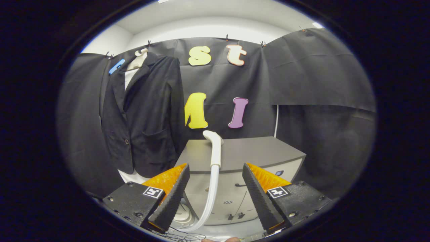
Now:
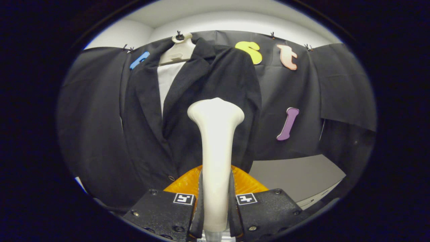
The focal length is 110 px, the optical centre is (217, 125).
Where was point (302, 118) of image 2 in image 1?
[254, 107]
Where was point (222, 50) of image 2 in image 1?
[159, 59]
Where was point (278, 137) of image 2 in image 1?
[229, 125]
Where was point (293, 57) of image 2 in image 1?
[241, 54]
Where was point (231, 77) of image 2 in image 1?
[160, 74]
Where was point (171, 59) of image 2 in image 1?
[133, 67]
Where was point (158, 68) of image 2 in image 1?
[126, 72]
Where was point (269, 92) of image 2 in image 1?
[215, 86]
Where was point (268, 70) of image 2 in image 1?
[216, 68]
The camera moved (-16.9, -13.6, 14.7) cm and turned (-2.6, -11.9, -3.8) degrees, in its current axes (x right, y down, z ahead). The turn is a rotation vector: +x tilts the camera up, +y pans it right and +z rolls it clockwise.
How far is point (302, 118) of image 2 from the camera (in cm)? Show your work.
In image 1: (254, 107)
Lens distortion: too large to triangulate
Estimated depth ≈ 69.5 cm
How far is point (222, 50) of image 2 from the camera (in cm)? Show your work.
In image 1: (159, 59)
Lens distortion: too large to triangulate
Estimated depth ≈ 23.3 cm
